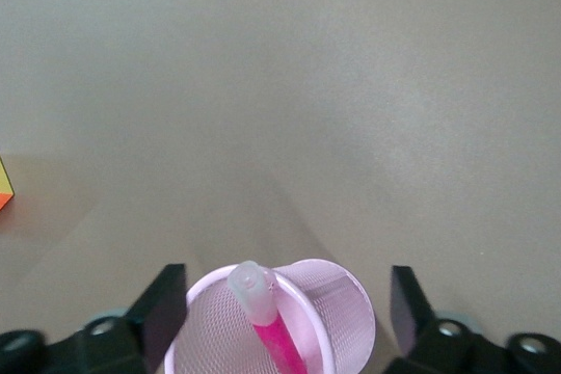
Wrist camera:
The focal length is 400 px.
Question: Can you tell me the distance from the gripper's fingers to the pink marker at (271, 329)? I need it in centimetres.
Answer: 5.1

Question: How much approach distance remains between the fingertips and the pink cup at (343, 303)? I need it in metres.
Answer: 0.055

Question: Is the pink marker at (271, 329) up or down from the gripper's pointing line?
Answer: down

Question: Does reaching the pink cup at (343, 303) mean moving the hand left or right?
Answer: right

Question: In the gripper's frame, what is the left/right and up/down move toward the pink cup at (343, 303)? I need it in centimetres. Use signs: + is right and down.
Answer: 2.7, 3.2

